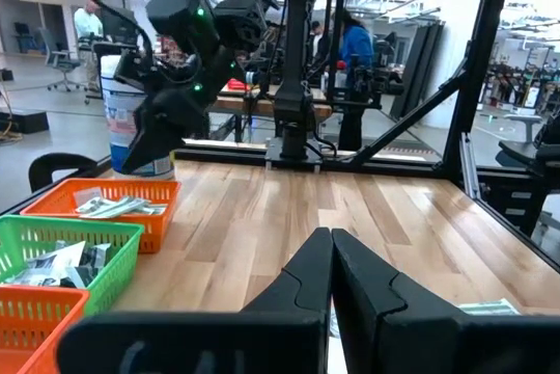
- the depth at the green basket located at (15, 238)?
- Around 356mm.
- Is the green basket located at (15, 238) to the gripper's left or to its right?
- Left.
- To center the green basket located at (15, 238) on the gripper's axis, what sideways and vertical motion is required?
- 321mm to the left / 114mm down.
